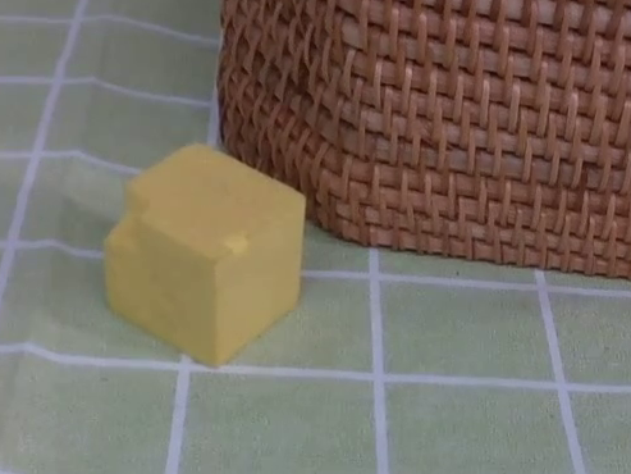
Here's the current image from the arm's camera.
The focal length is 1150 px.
- width of the yellow cube at column 206, row 236 in scene (mm): 50
- the yellow cube at column 206, row 236 camera distance (mm): 266
